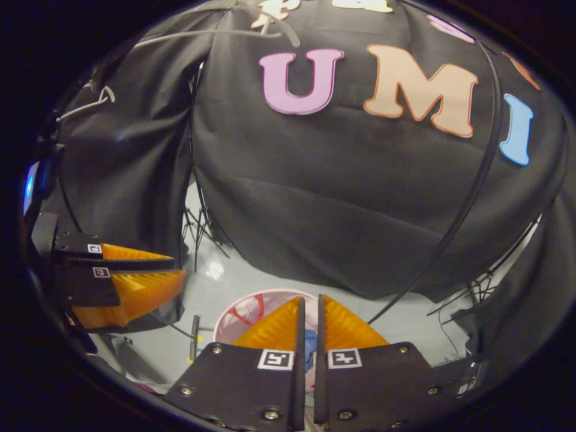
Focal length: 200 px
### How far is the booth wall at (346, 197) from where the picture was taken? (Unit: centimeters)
59.4

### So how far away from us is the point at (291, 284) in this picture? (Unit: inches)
39.7

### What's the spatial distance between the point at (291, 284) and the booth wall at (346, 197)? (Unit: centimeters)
67.0

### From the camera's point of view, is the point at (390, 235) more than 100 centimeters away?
No.

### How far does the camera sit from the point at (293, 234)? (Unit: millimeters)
773

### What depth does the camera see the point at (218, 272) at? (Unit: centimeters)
103.9

